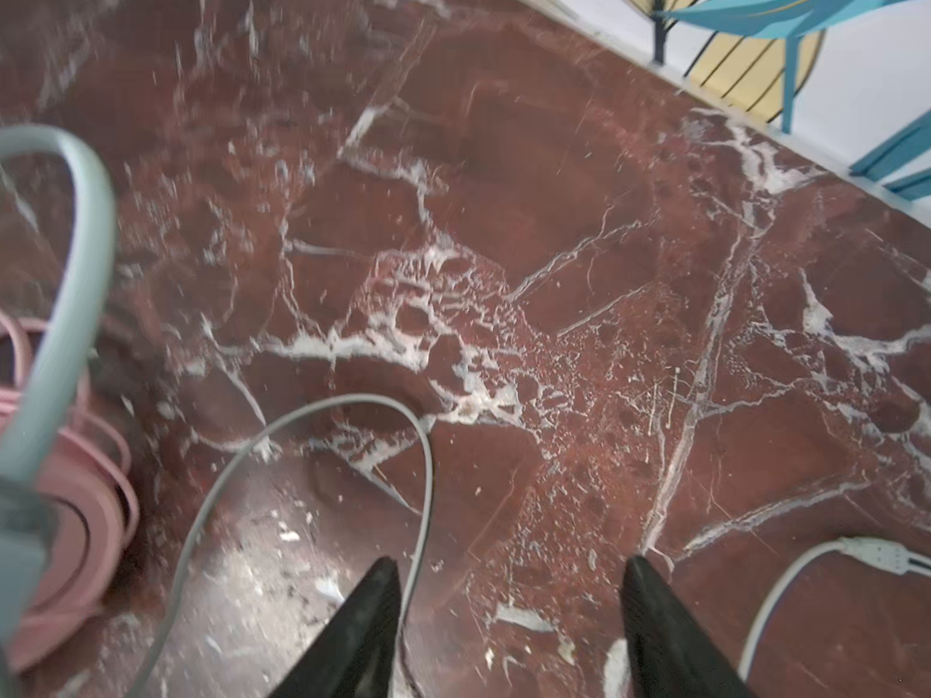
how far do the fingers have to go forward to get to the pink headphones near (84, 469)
The fingertips would come level with the pink headphones near (84, 469) after a forward move of 11.3 cm.
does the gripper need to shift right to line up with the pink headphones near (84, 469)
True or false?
false
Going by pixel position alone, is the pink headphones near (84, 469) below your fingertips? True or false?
False.
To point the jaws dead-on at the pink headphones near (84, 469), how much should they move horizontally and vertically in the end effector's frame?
The sideways and vertical offset from the gripper's axis to the pink headphones near (84, 469) is 23.5 cm left and 7.4 cm down.
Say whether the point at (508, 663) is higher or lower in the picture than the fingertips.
The point at (508, 663) is lower in the picture.
